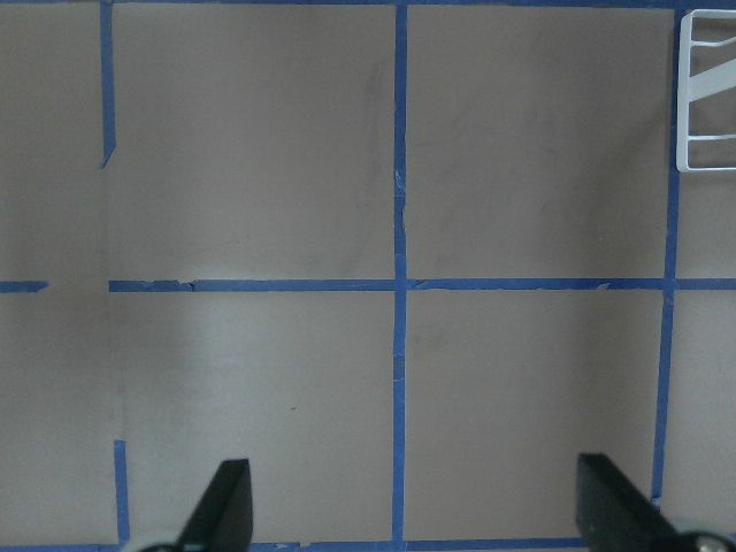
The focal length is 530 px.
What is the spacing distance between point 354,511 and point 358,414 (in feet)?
0.29

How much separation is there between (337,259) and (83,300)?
221mm

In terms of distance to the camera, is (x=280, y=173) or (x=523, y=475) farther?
(x=523, y=475)

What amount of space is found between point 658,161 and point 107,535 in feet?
1.93

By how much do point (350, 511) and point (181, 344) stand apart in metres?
0.21

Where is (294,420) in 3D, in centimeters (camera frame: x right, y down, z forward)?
(-6.7, 12.8, 47.3)

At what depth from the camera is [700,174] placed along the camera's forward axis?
0.46 m

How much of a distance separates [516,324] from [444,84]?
21.6cm

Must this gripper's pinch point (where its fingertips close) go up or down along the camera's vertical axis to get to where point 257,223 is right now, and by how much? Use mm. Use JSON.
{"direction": "up", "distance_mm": 102}

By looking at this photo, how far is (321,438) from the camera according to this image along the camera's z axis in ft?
1.56

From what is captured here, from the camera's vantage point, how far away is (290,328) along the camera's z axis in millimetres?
466

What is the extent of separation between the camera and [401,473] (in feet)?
1.57

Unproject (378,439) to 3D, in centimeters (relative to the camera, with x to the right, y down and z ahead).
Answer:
(0.8, 14.6, 47.7)

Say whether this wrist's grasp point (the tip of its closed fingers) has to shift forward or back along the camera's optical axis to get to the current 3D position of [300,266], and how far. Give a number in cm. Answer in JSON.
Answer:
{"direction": "forward", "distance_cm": 30.1}

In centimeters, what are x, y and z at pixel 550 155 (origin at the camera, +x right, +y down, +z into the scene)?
(15.4, -10.3, 45.8)

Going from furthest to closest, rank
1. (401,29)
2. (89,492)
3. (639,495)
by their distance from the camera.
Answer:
(89,492)
(401,29)
(639,495)

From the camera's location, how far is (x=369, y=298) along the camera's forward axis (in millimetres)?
465

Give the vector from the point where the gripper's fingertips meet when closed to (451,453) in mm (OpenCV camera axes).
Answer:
(61, 102, 320)

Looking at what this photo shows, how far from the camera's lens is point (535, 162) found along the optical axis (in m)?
0.46

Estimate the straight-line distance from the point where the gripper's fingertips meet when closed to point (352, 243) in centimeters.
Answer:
31.3

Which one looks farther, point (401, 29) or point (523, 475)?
point (523, 475)

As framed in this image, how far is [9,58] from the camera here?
17.25 inches

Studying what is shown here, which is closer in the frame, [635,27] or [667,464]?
[635,27]

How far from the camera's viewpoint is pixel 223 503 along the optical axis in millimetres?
122

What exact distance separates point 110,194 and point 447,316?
30.5cm

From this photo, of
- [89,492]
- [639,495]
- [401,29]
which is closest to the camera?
[639,495]

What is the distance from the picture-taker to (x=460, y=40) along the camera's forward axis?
447 mm
